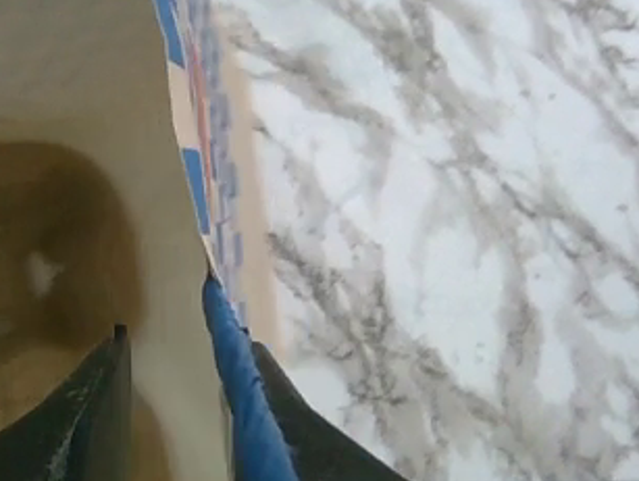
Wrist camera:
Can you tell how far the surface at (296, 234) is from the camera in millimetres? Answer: approximately 479 millimeters
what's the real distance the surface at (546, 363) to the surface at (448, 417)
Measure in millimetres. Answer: approximately 79 millimeters
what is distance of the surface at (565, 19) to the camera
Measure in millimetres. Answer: approximately 577 millimeters
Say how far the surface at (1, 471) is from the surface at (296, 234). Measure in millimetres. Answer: approximately 398 millimeters
